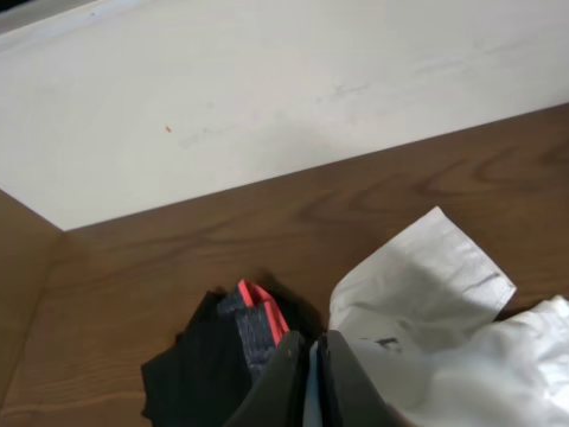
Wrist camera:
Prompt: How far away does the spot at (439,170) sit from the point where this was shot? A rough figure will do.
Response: Around 0.62m.

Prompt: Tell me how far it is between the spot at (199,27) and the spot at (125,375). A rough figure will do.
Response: approx 0.51m

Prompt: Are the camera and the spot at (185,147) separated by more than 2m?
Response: no

